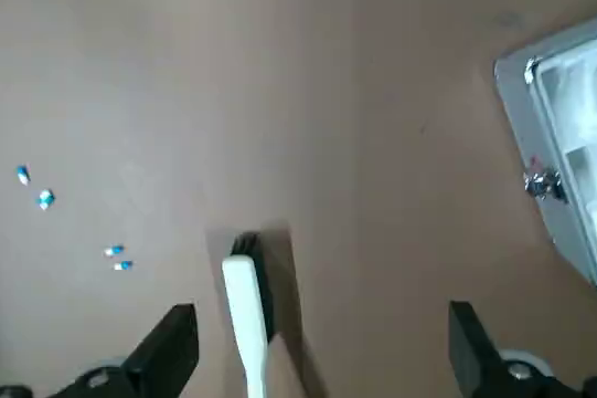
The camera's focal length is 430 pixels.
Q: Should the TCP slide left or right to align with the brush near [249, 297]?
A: Looks like left.
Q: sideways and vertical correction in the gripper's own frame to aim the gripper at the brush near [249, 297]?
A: Move 112 millimeters left and 154 millimeters down.
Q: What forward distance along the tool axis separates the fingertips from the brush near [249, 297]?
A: 337 millimeters in the pointing direction.
